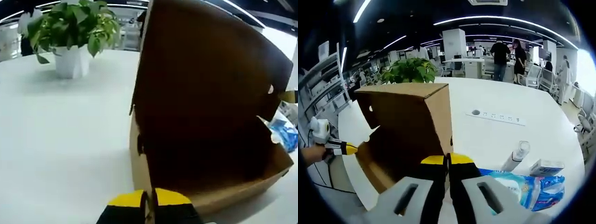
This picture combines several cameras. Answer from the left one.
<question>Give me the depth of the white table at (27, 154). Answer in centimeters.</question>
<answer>19.5 centimeters.</answer>
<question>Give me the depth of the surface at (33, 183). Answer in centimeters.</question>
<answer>15.6 centimeters.</answer>
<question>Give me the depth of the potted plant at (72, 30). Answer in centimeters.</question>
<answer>34.8 centimeters.</answer>
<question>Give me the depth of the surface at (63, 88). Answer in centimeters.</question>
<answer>41.5 centimeters.</answer>
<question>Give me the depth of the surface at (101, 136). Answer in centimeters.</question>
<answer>27.5 centimeters.</answer>
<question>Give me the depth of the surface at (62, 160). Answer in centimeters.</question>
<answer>20.9 centimeters.</answer>
